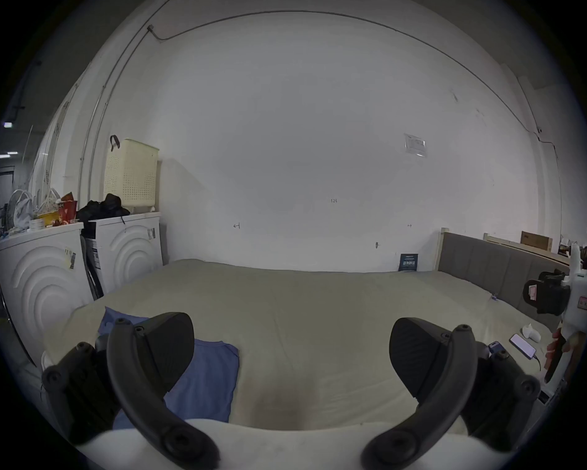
Q1. distance camera point (436, 269)
I need it in cm. Number only.
A1. 112.1

Q2. I need to know which is nearer the camera, point (180, 112) or point (278, 358).
A2. point (278, 358)

Q3. What distance separates point (367, 227) from the camera (cm)? Number only.
A3. 115.9

Q4. Give me the range from the camera to point (371, 90). I need it in cm. Number only.
A4. 99.8

Q5. distance from camera to point (449, 224) (cm)? Number only.
A5. 113.6

